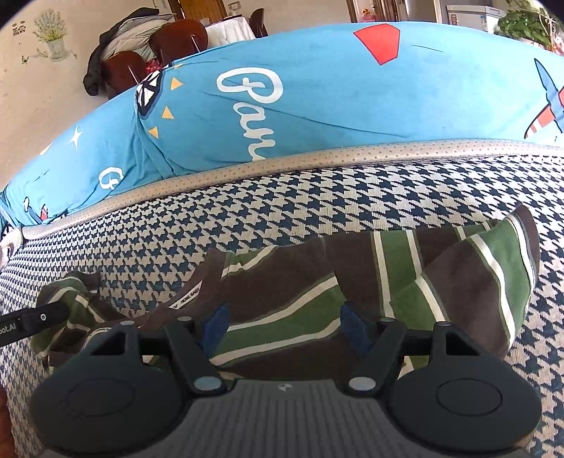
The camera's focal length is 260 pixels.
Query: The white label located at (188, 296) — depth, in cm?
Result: The white label located at (188, 296) sits about 21.2 centimeters away.
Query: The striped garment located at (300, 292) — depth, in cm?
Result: The striped garment located at (300, 292) sits about 19.1 centimeters away.
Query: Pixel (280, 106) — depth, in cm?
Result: Pixel (280, 106) sits about 29.3 centimeters away.
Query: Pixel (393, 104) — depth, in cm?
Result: Pixel (393, 104) sits about 26.8 centimeters away.
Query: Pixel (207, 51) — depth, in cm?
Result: Pixel (207, 51) sits about 28.7 centimeters away.
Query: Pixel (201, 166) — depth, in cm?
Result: Pixel (201, 166) sits about 34.8 centimeters away.
